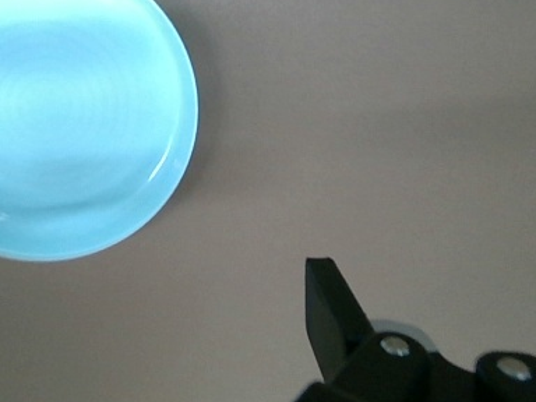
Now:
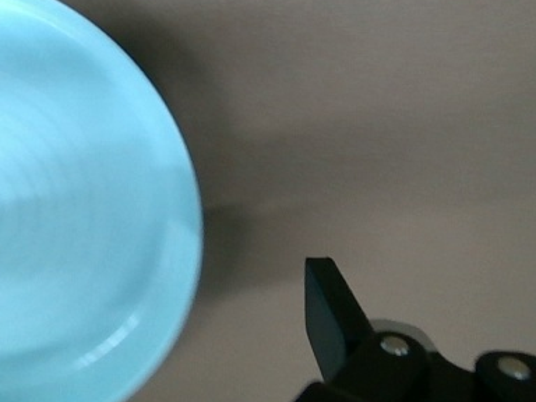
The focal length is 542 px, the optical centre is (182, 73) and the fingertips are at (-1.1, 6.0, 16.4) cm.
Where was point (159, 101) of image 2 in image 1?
[187, 59]
